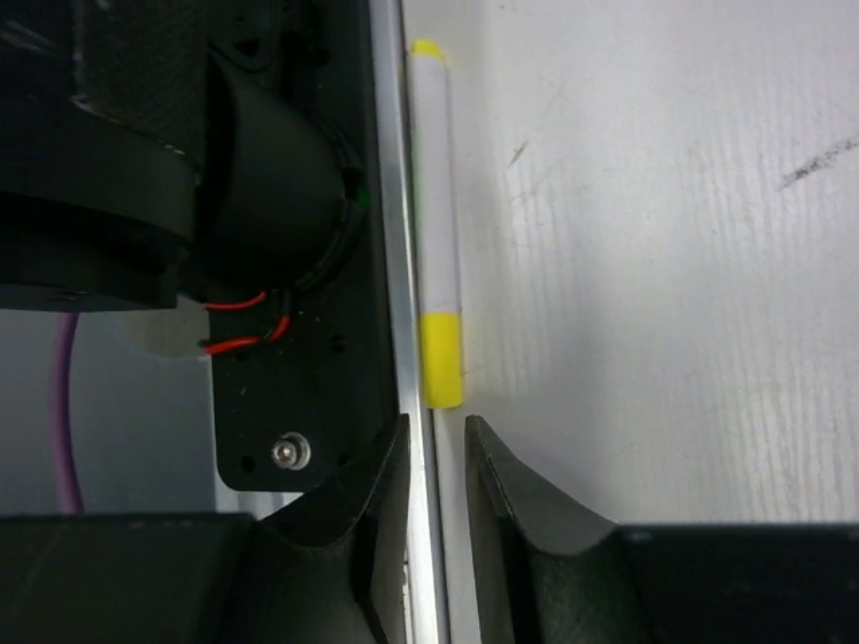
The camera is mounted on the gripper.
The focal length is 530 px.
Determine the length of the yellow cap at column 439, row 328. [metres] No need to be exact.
Around 0.03 m long.

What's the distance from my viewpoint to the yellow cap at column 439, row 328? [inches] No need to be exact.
7 in or so.

